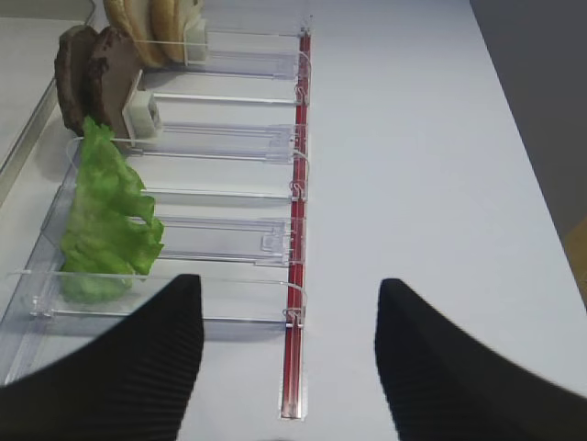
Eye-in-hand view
the cabbage near (x=105, y=220) lateral offset: 4.5 inches to the left.
fingertips to the red strip near (x=295, y=230): 8.8 inches.
